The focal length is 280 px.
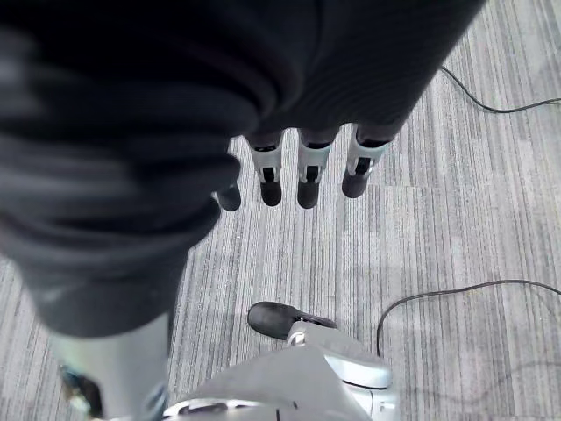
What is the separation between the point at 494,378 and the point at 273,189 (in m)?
0.677

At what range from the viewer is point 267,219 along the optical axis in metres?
0.666

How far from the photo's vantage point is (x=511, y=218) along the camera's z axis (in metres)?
0.641

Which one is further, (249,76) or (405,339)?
(405,339)

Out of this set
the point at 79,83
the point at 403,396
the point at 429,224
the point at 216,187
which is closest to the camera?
the point at 79,83

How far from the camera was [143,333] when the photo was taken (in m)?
0.066

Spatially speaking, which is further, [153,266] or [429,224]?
[429,224]

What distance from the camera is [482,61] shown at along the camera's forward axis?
29.87 inches

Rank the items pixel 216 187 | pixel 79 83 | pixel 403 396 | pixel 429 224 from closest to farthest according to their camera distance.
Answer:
pixel 79 83
pixel 216 187
pixel 403 396
pixel 429 224

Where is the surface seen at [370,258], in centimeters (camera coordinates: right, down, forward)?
(23.7, 7.8, 63.3)

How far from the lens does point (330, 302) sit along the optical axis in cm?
61.1

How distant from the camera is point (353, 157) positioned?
0.514 feet

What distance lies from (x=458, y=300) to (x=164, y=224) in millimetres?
720

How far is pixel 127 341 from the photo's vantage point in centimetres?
6.3

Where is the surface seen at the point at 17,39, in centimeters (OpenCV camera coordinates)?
(-3.8, -2.8, 4.1)

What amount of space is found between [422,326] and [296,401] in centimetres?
53.6

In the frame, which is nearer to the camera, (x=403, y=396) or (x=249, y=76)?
(x=249, y=76)

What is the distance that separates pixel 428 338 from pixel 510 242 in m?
0.294

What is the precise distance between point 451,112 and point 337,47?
840mm

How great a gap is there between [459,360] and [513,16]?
977mm

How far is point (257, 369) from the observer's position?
8.01 inches

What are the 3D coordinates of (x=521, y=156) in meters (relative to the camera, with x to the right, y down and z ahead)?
(0.627, -0.168, 0.677)

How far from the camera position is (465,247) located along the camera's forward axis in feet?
2.070
